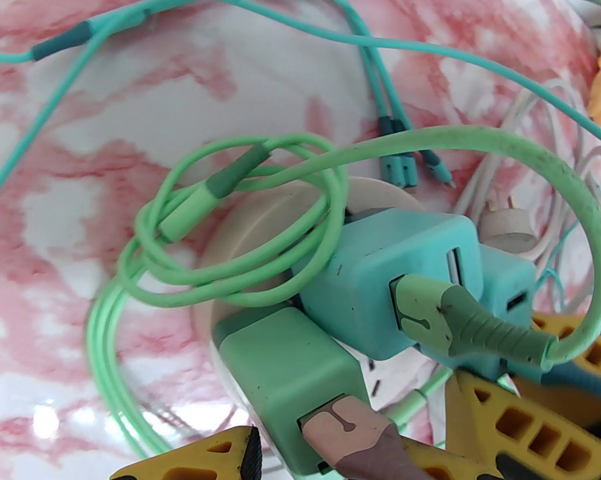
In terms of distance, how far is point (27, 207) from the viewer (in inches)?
4.12

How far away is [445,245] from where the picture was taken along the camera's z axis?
8.9 centimetres

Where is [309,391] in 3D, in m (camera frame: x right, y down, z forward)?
(0.002, 0.032, 0.077)

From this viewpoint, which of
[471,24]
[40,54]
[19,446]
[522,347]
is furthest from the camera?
[471,24]

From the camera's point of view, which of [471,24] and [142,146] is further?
[471,24]

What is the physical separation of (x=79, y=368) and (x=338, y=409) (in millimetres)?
102

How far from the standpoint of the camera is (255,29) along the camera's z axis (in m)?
0.132

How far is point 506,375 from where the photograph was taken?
11.3cm

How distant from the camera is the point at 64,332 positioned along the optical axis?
0.117 m

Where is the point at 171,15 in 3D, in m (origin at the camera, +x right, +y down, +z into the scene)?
(-0.047, -0.082, 0.116)

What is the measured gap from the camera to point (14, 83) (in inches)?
3.68

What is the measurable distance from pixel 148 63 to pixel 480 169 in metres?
0.172

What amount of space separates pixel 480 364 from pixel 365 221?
0.198 feet

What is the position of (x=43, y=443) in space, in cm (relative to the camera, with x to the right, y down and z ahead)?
(-10.7, 8.4, 11.4)

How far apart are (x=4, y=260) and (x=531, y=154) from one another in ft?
0.486

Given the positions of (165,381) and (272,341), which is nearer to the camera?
(272,341)

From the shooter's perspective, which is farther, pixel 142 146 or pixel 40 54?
pixel 142 146

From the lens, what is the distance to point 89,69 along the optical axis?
0.107 metres

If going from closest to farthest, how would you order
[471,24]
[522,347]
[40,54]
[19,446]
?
[522,347] < [40,54] < [19,446] < [471,24]

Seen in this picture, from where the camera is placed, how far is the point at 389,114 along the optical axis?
162mm

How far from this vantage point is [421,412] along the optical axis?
216 mm

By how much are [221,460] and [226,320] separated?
0.045 meters

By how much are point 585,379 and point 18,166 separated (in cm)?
19.7
